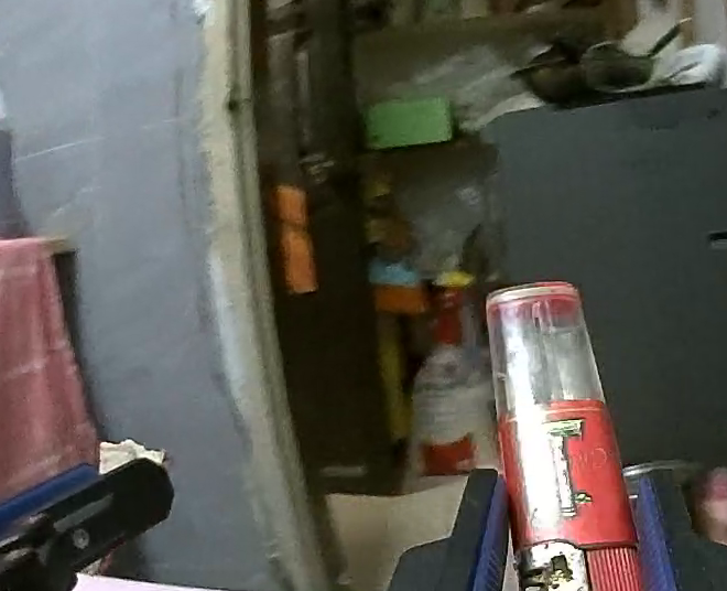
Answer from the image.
<question>Is the spot at (85, 508) less than 40 centimetres out from the lens?
(A) No
(B) Yes</question>
<answer>B</answer>
<question>Could you check which is nearer to the camera, the spot at (284, 28) or the spot at (433, 182)?
(A) the spot at (433, 182)
(B) the spot at (284, 28)</question>
<answer>B</answer>
<question>Tell which is farther away: the spot at (42, 579) or the spot at (43, 475).
(A) the spot at (42, 579)
(B) the spot at (43, 475)</question>
<answer>B</answer>
<question>How far is the spot at (565, 511) from where the picture was taken?
(A) 11.3 centimetres
(B) 5.7 centimetres</question>
<answer>A</answer>
<question>Estimate the camera's range to the spot at (680, 223).
(A) 1091.2 centimetres
(B) 506.3 centimetres
(C) 109.0 centimetres
(D) 234.9 centimetres</question>
<answer>C</answer>
